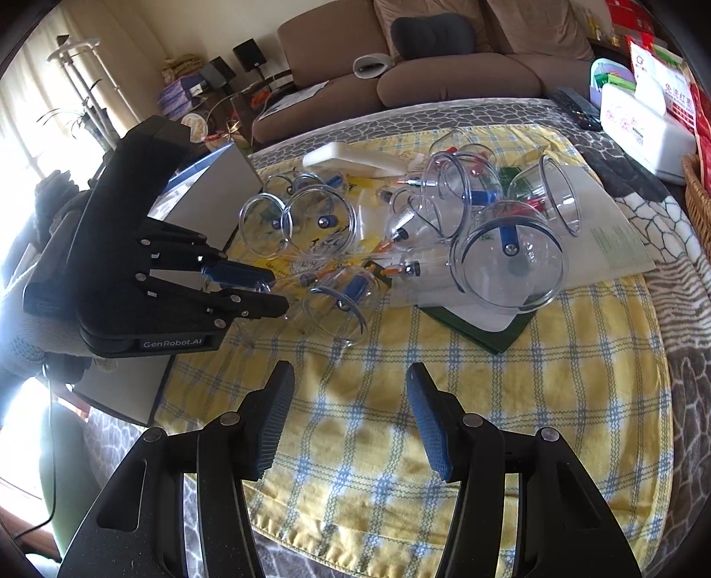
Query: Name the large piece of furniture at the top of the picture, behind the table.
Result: A brown sofa
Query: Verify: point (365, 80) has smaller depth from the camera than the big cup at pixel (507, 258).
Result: no
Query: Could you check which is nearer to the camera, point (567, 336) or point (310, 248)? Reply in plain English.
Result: Of point (310, 248) and point (567, 336), the one nearer the lens is point (567, 336).
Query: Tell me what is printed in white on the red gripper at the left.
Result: The gripper is black, not red, and the white print on it reads "GenRobot.AI".
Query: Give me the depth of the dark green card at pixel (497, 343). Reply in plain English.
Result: The dark green card at pixel (497, 343) has a depth from the camera of 160 mm.
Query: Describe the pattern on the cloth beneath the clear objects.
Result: It has a plaid pattern of blue and white lines on yellow.
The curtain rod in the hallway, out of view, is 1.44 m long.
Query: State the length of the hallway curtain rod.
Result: 1.44 m
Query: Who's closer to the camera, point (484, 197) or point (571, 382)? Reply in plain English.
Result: Comparing point (484, 197) and point (571, 382), the smaller distance from the camera belongs to point (571, 382).
